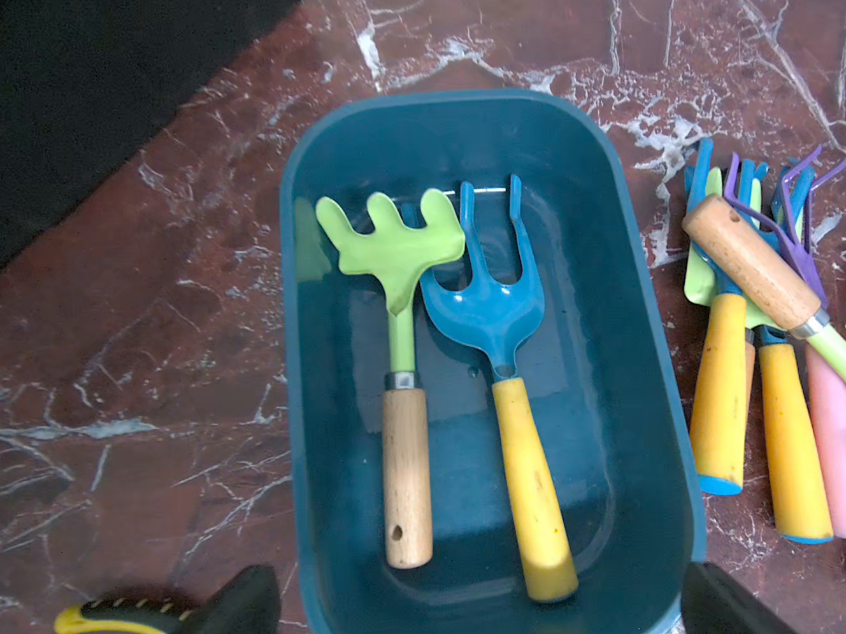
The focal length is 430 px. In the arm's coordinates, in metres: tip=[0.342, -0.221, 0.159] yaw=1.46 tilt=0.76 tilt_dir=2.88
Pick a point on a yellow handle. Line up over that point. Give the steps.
Yellow handle: pixel (534, 489)
Going straight down, the gripper lands at: (444, 520)
Offset right in the picture ≈ 0.042 m
Offset up in the picture ≈ 0.016 m
Picture right, in the arm's axes = (cos(yaw), sin(yaw)) = (cos(1.46), sin(1.46)) = (0.111, 0.994)
Picture up, in the arm's axes = (-sin(yaw), cos(yaw)) = (-0.994, 0.111)
Move = offset right × picture right + offset up × picture up = 0.042 × (0.111, 0.994) + 0.016 × (-0.994, 0.111) = (-0.011, 0.044) m
Target = tip + move = (0.342, -0.221) + (-0.011, 0.044) = (0.331, -0.177) m
Distance to move = √((-0.011)² + 0.044²) = 0.045 m
Already lined up (within 0.02 m)? 0.045 ≥ 0.02, so no
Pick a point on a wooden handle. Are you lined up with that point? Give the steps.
Wooden handle: pixel (406, 476)
Going straight down, the gripper lands at: (444, 520)
Offset right in the picture ≈ -0.020 m
Offset up in the picture ≈ 0.021 m
Picture right, in the arm's axes = (cos(yaw), sin(yaw)) = (cos(1.46), sin(1.46)) = (0.111, 0.994)
Picture up, in the arm's axes = (-sin(yaw), cos(yaw)) = (-0.994, 0.111)
Move = offset right × picture right + offset up × picture up = -0.020 × (0.111, 0.994) + 0.021 × (-0.994, 0.111) = (-0.023, -0.018) m
Target = tip + move = (0.342, -0.221) + (-0.023, -0.018) = (0.319, -0.239) m
Distance to move = √((-0.023)² + (-0.018)²) = 0.029 m
Lined up (within 0.02 m)? 0.029 ≥ 0.02, so no
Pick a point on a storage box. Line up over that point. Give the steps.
Storage box: pixel (616, 289)
Going straight down, the gripper lands at: (444, 520)
Offset right in the picture ≈ 0.085 m
Offset up in the picture ≈ 0.107 m
Picture right, in the arm's axes = (cos(yaw), sin(yaw)) = (cos(1.46), sin(1.46)) = (0.111, 0.994)
Picture up, in the arm's axes = (-sin(yaw), cos(yaw)) = (-0.994, 0.111)
Move = offset right × picture right + offset up × picture up = 0.085 × (0.111, 0.994) + 0.107 × (-0.994, 0.111) = (-0.097, 0.096) m
Target = tip + move = (0.342, -0.221) + (-0.097, 0.096) = (0.245, -0.125) m
Distance to move = √((-0.097)² + 0.096²) = 0.136 m
Already lined up (within 0.02 m)? 0.136 ≥ 0.02, so no
